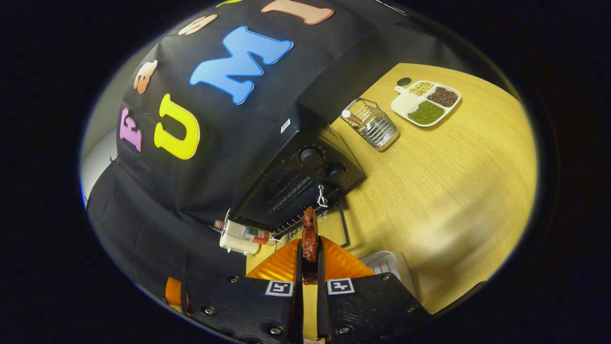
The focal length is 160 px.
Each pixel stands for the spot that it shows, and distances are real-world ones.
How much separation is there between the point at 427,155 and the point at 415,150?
0.032 m

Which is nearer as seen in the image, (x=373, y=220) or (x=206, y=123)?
(x=373, y=220)

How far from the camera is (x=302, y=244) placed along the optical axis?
0.367ft

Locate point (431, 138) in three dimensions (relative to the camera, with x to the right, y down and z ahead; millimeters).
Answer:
(227, -76, 201)

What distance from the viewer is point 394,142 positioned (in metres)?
0.278

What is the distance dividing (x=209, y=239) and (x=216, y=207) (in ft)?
1.118

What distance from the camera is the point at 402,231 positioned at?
188mm

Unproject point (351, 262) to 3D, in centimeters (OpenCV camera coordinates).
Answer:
(3.2, 7.0, 8.9)

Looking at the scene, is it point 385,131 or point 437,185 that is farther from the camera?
point 385,131

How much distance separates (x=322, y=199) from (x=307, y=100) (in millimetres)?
380

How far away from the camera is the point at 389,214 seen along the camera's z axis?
224mm

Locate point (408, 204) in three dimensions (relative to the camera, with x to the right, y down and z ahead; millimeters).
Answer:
(163, 53, 201)

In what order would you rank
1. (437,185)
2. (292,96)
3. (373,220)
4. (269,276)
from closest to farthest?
(269,276), (437,185), (373,220), (292,96)

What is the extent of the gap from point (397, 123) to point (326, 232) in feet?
1.026

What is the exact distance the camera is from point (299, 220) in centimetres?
34.9

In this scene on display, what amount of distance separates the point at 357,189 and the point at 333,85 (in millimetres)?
392

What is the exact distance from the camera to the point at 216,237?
33.61 inches

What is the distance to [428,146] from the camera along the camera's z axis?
204mm

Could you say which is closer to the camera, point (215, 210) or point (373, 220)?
point (373, 220)

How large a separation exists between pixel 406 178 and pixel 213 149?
2.284 ft

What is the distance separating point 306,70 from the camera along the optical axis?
38.6 cm

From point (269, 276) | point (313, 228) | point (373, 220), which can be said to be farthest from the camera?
point (373, 220)

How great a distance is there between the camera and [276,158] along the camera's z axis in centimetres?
24.3
